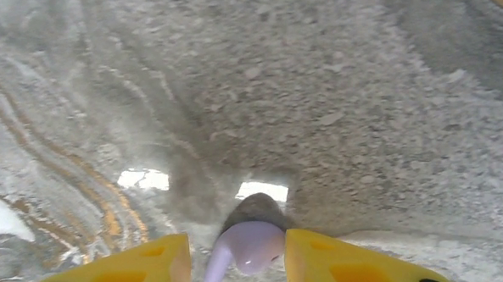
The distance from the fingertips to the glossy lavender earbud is 5 millimetres.
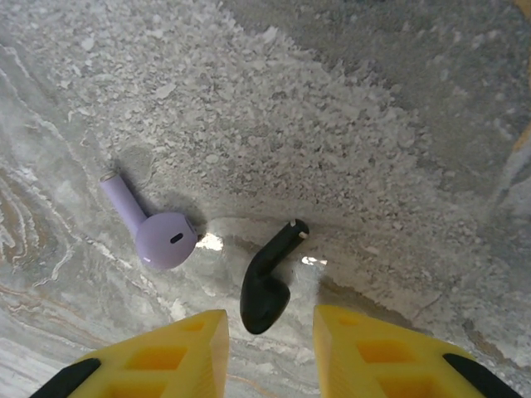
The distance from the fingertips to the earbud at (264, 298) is 10 millimetres.
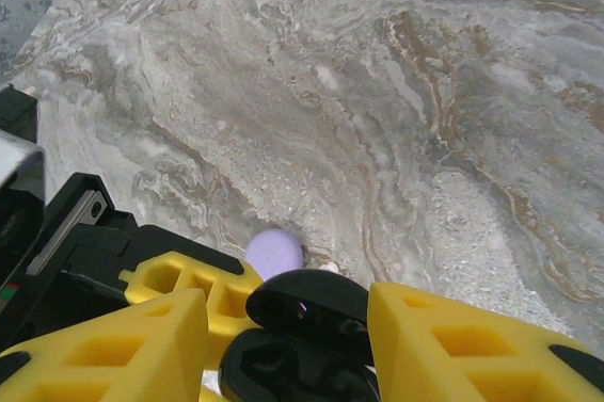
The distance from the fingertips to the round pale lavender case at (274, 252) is 248 millimetres.
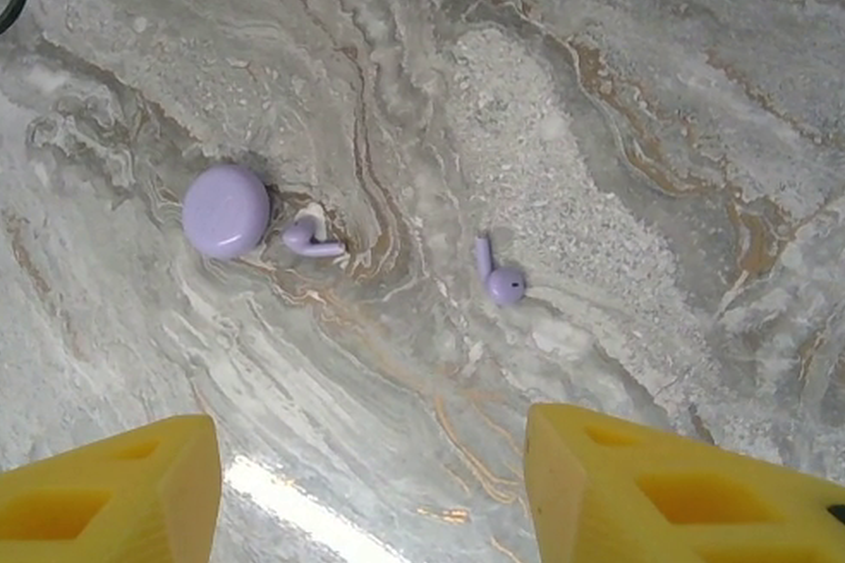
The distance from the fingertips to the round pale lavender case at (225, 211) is 260 millimetres.
